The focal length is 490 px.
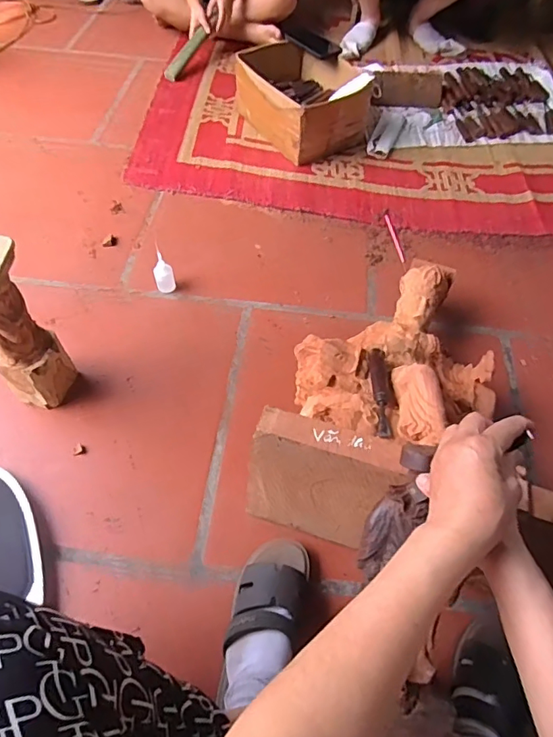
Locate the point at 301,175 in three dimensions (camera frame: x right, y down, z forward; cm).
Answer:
(6.5, -49.3, 126.4)

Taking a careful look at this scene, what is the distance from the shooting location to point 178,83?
150.0cm

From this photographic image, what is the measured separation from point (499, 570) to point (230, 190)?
3.444 ft

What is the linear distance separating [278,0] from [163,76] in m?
0.450

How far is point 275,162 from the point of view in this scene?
4.220 ft

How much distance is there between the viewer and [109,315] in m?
0.982

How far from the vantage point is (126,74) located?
1.551 m

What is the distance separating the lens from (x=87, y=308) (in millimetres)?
987

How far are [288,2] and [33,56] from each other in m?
0.840

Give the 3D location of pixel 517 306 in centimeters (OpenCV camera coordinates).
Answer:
(51.7, -13.2, 106.1)

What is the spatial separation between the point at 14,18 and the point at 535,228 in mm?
1860

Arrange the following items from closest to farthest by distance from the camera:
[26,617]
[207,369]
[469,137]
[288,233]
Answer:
[26,617] < [207,369] < [288,233] < [469,137]

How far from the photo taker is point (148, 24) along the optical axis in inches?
66.52

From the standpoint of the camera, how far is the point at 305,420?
1.943ft

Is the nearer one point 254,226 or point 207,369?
point 207,369

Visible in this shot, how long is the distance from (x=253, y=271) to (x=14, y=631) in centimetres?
81.3

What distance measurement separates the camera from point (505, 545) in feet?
1.310

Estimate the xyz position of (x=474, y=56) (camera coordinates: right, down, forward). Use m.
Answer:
(0.674, -1.062, 1.682)

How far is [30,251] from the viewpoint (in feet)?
3.463

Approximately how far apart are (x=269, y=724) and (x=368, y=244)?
0.986m

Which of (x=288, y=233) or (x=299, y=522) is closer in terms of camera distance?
(x=299, y=522)

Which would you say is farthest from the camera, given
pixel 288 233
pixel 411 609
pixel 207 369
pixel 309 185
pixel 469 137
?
pixel 469 137
